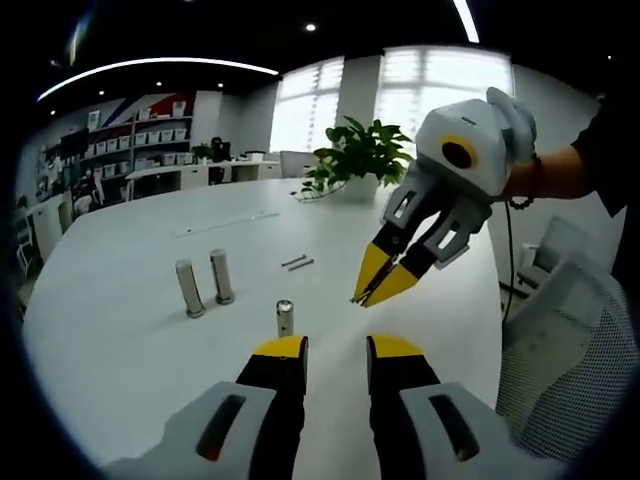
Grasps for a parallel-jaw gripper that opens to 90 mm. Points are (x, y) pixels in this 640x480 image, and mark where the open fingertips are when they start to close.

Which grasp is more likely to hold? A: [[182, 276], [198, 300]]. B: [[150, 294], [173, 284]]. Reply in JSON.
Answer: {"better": "A", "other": "finger_hits_object"}

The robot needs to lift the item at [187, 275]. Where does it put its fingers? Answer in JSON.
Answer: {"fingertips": [[180, 297], [197, 278]]}

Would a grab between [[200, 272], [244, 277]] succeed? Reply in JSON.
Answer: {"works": true}

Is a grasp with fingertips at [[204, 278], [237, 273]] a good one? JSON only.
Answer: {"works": true}

